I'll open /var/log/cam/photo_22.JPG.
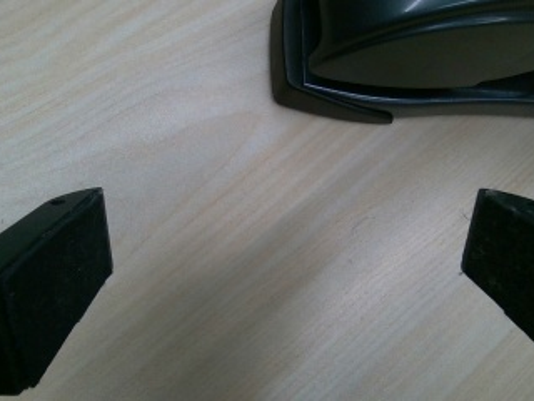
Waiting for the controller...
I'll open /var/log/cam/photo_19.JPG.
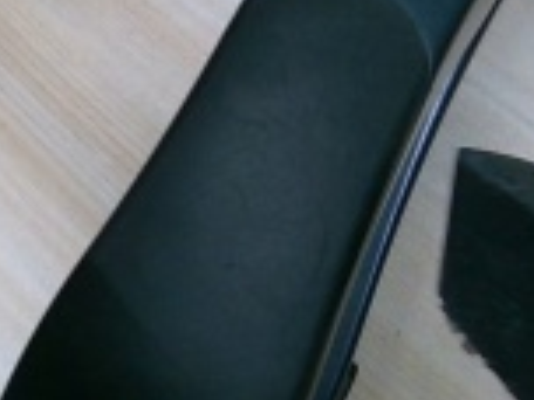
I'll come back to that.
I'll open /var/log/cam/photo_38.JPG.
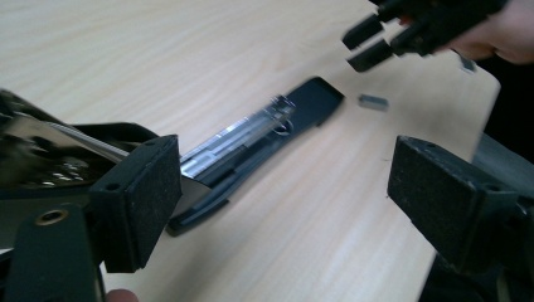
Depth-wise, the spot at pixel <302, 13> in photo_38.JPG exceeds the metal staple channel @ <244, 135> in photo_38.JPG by 0.219 m.
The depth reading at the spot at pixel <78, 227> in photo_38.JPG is 0.061 m.
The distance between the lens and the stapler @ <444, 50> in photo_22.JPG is 0.114 m.
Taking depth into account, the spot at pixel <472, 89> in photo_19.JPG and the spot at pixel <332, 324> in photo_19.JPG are 0.100 m apart.
